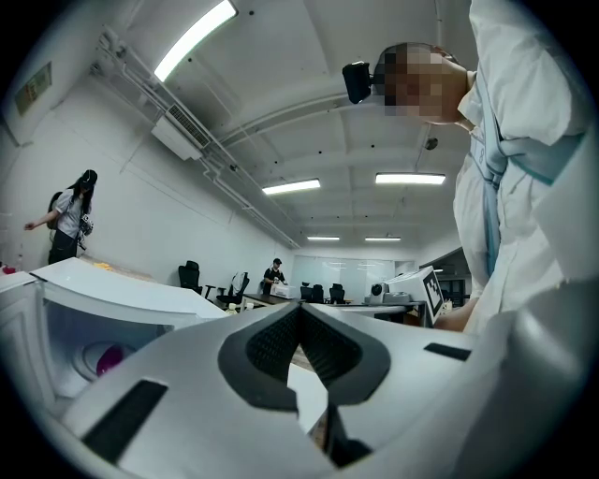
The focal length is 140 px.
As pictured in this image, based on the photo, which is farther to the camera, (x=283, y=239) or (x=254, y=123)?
(x=283, y=239)

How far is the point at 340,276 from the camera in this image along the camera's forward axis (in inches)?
211.50

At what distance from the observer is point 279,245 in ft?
18.729

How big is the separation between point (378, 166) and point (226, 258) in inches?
161.90

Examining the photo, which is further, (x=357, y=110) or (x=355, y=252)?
(x=355, y=252)

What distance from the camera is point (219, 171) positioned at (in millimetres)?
2377

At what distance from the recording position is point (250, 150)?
2.634 meters

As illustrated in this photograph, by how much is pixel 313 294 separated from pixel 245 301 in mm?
3088

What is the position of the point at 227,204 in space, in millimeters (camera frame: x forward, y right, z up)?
(3267, -1786, 818)

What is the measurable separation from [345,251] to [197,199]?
527.9cm

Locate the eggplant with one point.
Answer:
(109, 358)

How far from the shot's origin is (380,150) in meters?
2.211

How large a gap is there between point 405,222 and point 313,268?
13.026 ft

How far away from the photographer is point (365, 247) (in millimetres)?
5396

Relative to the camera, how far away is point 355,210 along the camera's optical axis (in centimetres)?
448.0

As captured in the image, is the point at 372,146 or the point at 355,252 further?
the point at 355,252

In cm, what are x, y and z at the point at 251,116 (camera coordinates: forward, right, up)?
(172.8, -74.3, 186.9)

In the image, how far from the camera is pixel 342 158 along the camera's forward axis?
8.575ft
